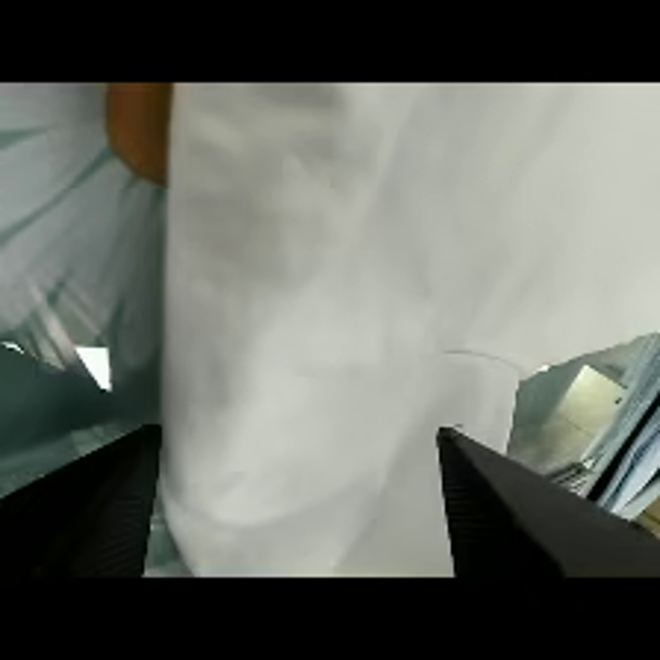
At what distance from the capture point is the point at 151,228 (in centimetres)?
14.3

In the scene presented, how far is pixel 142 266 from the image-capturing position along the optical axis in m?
0.146

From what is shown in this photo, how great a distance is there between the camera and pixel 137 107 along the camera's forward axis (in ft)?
0.413

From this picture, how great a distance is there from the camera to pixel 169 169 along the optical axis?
5.48 inches

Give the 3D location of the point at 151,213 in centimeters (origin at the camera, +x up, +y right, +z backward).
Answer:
(2.5, -3.1, -14.1)

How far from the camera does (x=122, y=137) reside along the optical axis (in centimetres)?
12.8

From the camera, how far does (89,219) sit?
0.132 metres

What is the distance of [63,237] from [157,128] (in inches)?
1.05

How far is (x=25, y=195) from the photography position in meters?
0.121

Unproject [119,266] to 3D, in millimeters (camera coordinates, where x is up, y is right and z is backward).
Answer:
(15, -38, -142)

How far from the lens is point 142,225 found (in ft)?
0.462

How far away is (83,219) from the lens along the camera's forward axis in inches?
5.15

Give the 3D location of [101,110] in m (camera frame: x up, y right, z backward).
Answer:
(0.040, -0.035, -0.122)
